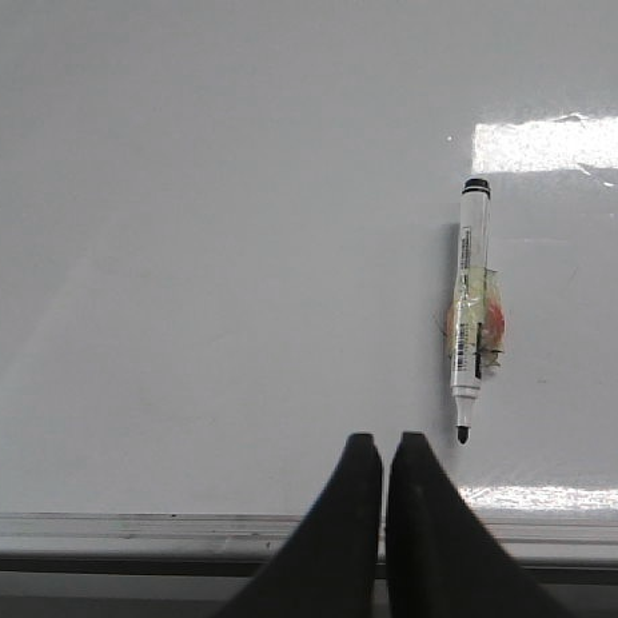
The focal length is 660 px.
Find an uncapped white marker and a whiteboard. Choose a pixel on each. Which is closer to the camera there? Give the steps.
Uncapped white marker: at (466, 311), depth ~ 33.2 cm
Whiteboard: at (200, 267), depth ~ 36.6 cm
Comparison: 33.2 < 36.6
Answer: uncapped white marker
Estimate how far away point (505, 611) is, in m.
0.066
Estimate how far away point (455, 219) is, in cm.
37.5
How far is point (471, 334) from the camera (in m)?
0.325
